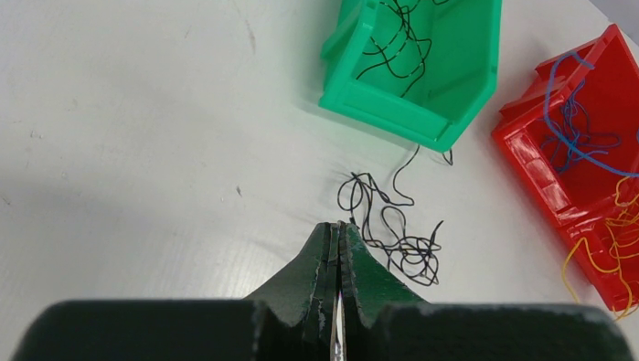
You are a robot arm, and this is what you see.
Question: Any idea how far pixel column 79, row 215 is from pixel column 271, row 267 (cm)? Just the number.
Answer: 12.5

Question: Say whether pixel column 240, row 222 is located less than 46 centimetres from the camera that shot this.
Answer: Yes.

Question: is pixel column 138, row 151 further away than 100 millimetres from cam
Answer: Yes.

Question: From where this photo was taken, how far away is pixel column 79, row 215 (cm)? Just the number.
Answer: 24.7

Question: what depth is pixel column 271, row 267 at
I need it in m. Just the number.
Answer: 0.288

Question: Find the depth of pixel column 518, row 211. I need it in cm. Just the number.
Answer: 40.0

